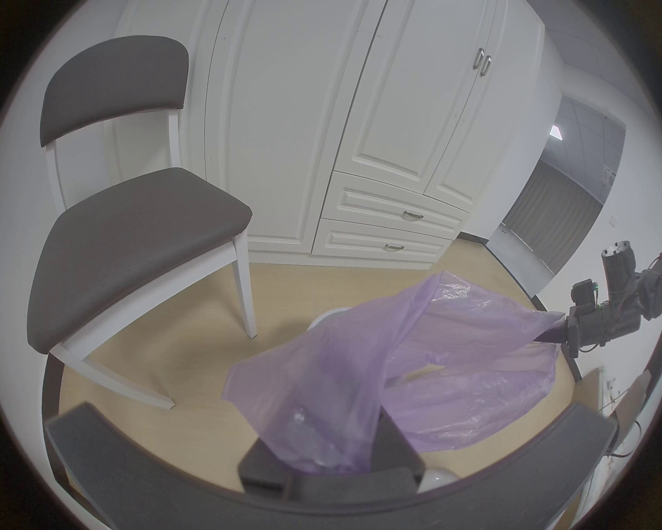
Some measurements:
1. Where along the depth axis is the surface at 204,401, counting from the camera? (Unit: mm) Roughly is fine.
348 millimetres.
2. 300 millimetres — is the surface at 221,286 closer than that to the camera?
No.
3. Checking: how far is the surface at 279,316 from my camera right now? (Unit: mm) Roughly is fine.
612 millimetres.
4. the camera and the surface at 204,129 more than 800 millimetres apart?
No.
